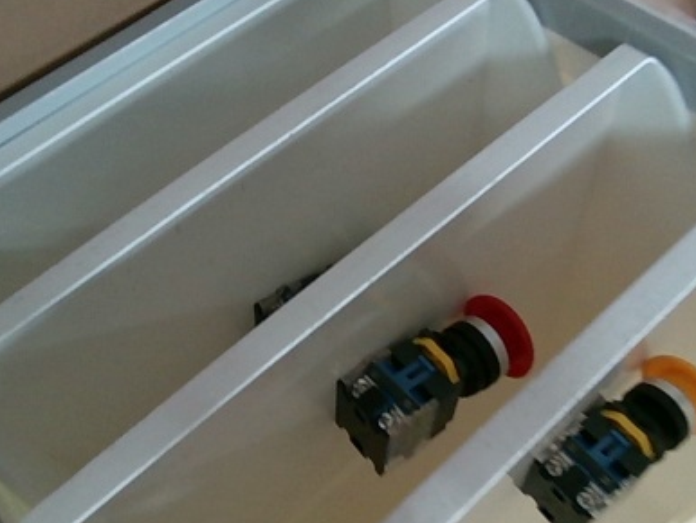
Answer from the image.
Q1. Tell me whether the spot at pixel 538,210 is closer to the camera than the spot at pixel 637,451.
A1. No.

Q2. What's the distance between the spot at pixel 116,453 and the orange-capped button seen at 686,386? Give it in m.
A2. 0.20 metres.

Q3. Estimate the camera's range to the orange-capped button seen at 686,386. Give it in m.
A3. 0.25 metres.

Q4. What's the distance from my viewpoint to the spot at pixel 309,193? Give it in m.
A4. 0.27 metres.

Q5. Given 0.4 metres, is the spot at pixel 471,201 nearer the camera than that?
A5. Yes.

Q6. Out of the spot at pixel 451,294 and the spot at pixel 116,453, which is closer in?
A6. The spot at pixel 116,453.

Q7. Check: the spot at pixel 379,320 nearer than 0.6 metres to camera?
A7. Yes.

